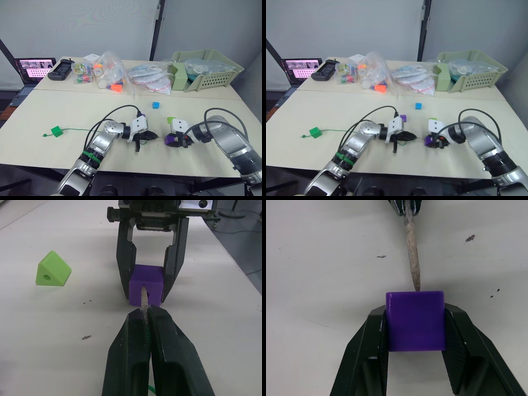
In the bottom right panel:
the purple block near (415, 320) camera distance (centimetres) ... 7.7
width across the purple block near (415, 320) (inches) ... 1.1
